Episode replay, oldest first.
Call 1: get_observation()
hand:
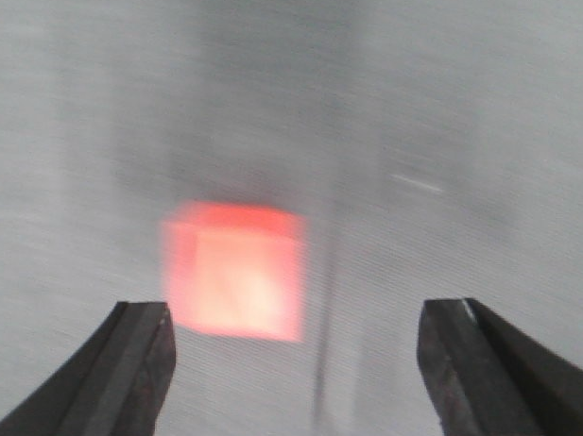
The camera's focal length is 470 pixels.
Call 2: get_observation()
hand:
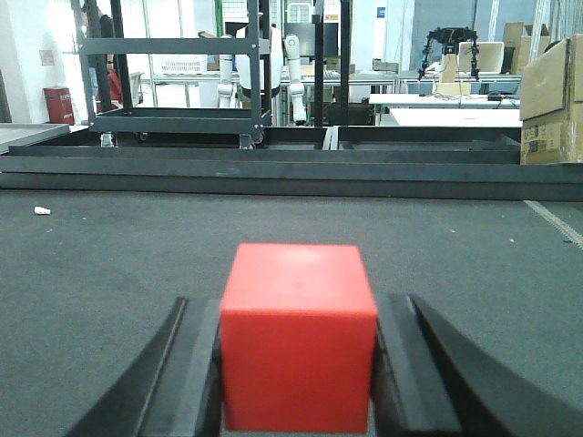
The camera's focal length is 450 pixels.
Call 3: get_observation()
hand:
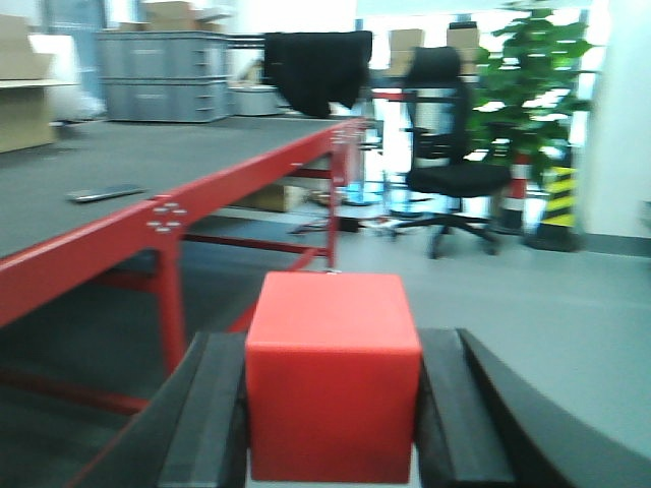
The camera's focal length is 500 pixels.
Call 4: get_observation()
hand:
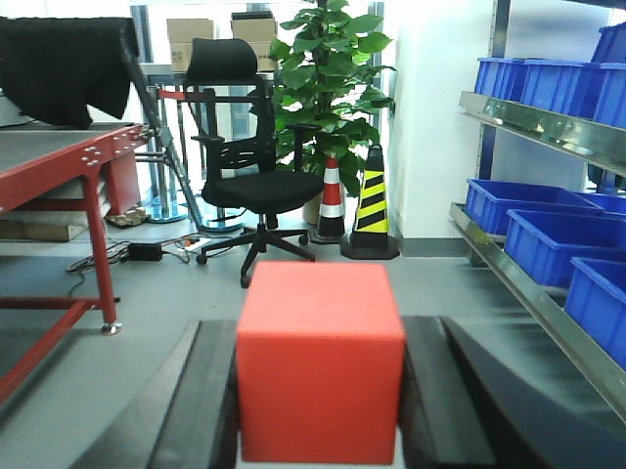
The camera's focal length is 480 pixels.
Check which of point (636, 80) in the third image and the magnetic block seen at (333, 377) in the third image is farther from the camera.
The more distant is point (636, 80) in the third image.
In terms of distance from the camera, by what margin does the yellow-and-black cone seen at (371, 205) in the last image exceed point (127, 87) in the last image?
The yellow-and-black cone seen at (371, 205) in the last image is 20.7in farther back.
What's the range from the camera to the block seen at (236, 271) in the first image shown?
About 6.5in.
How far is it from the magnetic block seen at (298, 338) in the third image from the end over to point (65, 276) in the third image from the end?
They're about 26.3in apart.
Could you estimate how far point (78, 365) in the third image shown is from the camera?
Its depth is about 75.0in.
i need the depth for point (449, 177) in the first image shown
About 7.0in.
